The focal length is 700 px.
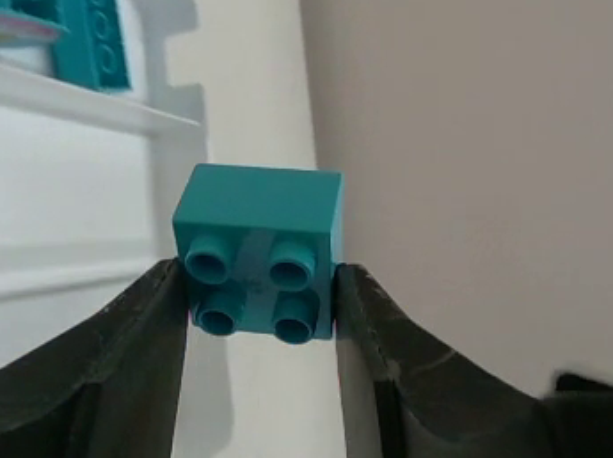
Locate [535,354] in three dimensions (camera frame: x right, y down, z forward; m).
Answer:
(0.235, 0.128, 0.719)

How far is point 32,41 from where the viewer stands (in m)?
0.268

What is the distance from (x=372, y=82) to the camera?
0.755m

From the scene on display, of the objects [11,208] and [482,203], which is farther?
[482,203]

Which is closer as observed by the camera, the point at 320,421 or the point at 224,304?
the point at 224,304

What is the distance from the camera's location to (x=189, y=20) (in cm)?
40.0

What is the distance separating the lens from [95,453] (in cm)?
7.9

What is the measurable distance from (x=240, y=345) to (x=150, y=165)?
0.164 m

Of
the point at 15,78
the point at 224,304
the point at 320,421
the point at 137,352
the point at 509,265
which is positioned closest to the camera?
the point at 137,352

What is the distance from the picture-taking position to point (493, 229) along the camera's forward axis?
0.724 m

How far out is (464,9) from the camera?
2.370 ft

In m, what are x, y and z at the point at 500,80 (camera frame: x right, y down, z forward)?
(0.201, -0.154, 0.715)

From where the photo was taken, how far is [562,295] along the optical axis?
0.708 m

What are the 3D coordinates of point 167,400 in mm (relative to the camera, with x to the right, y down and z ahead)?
(-24, 30, 123)

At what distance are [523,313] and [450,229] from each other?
11.3 cm

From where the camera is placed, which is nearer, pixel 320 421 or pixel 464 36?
pixel 320 421

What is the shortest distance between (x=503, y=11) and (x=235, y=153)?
0.357 meters

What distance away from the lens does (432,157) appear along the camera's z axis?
0.740 meters

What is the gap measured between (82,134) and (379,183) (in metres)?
0.459

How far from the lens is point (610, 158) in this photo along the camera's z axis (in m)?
0.688

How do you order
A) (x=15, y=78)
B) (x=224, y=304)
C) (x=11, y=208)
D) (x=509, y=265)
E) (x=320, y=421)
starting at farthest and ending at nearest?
(x=509, y=265), (x=320, y=421), (x=11, y=208), (x=15, y=78), (x=224, y=304)

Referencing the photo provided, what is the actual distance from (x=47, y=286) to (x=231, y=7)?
32.3 centimetres

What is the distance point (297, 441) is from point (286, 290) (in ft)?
1.625
